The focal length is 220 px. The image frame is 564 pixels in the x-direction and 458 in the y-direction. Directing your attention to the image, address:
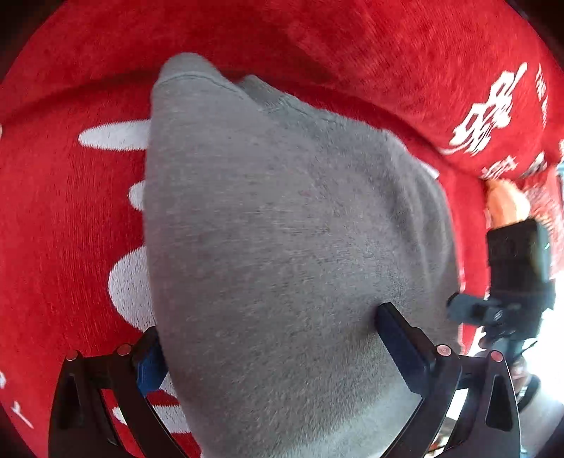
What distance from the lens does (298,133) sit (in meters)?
0.115

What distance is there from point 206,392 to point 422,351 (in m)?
0.086

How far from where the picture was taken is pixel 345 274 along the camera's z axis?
0.104 meters

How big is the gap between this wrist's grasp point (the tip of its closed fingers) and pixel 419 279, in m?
0.097

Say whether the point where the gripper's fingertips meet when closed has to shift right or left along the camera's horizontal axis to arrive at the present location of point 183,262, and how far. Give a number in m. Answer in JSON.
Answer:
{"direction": "left", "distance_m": 0.037}

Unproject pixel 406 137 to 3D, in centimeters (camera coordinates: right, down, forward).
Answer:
(15.1, -12.7, 21.9)

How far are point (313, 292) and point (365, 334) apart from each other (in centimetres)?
4.1

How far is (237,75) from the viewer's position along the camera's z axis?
119 mm

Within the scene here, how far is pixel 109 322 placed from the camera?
88 mm

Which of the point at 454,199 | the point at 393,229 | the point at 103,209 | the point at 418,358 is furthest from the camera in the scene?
the point at 454,199

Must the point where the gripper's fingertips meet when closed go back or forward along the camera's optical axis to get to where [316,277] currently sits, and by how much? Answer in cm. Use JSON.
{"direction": "back", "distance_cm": 3.5}

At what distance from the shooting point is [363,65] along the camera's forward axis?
0.316 ft

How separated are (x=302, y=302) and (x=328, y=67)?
0.447 feet

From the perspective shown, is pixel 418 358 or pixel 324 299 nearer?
pixel 418 358

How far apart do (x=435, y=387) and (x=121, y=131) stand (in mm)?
206

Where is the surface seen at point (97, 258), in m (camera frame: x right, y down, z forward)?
(-0.105, 0.011, 0.090)

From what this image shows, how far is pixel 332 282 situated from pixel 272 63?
0.136m

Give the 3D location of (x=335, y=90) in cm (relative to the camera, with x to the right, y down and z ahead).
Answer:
(4.1, -11.7, 13.9)

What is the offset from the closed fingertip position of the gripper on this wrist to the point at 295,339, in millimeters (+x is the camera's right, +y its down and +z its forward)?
(5, 7, -45)

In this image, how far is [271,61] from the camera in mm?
104

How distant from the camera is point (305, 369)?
0.084 meters

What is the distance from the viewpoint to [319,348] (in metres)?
0.089

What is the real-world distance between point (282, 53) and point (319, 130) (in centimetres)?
5.6

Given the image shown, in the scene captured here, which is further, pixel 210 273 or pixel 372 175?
pixel 372 175

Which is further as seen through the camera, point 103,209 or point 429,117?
point 429,117

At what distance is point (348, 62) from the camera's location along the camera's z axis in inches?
3.76

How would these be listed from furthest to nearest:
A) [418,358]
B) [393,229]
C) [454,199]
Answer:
[454,199], [393,229], [418,358]
